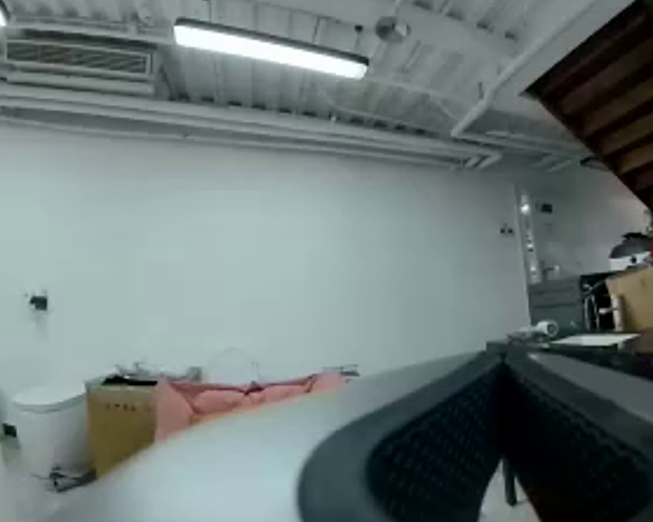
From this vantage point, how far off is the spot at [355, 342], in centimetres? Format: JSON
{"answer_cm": 316.3}

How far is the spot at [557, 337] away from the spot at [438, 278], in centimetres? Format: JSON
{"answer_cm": 192.0}

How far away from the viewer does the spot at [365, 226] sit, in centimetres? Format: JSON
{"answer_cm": 334.6}

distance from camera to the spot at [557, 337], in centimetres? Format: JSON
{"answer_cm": 144.9}

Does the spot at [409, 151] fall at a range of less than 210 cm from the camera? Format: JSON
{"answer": false}

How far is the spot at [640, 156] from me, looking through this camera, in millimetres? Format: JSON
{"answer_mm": 2057}

